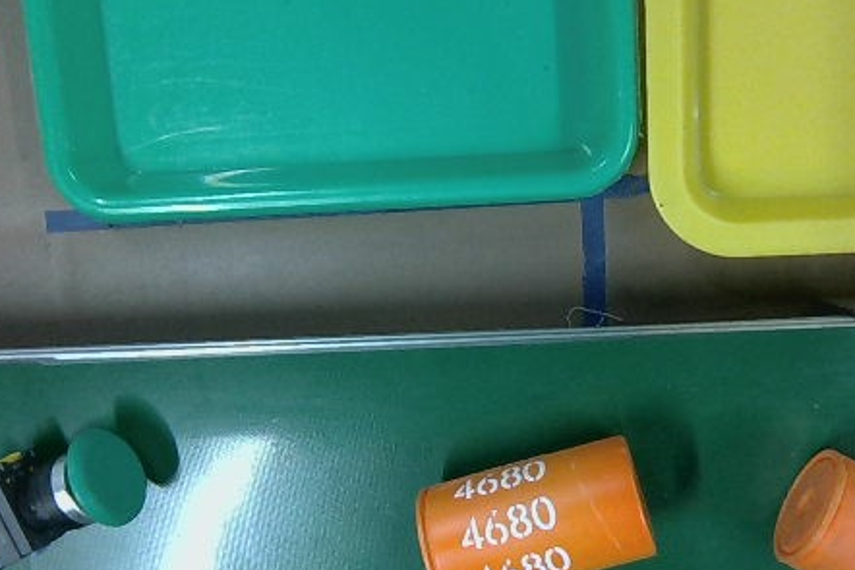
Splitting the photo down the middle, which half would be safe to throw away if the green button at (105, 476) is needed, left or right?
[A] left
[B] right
B
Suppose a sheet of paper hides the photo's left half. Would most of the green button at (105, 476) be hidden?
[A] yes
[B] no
A
